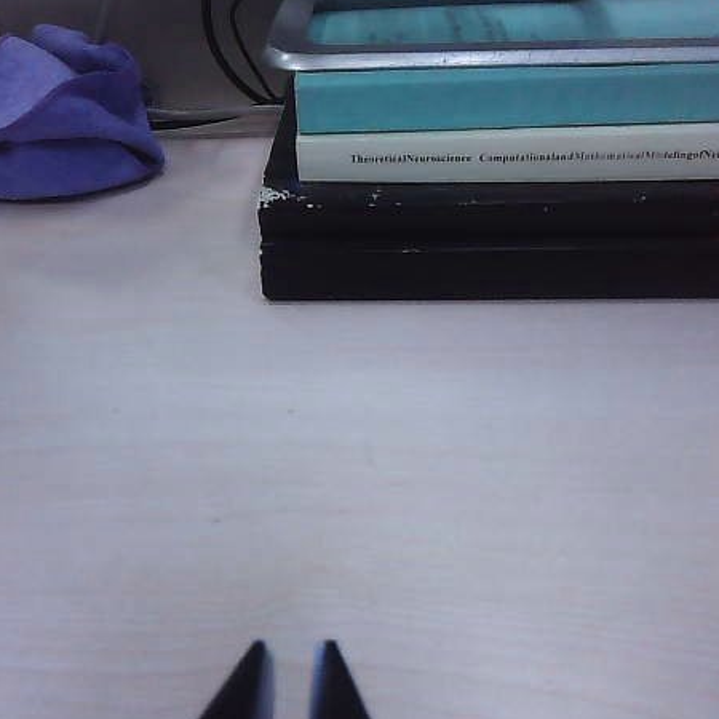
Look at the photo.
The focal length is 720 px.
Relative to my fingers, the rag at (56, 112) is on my left.
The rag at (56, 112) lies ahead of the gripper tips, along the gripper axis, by 15 inches.
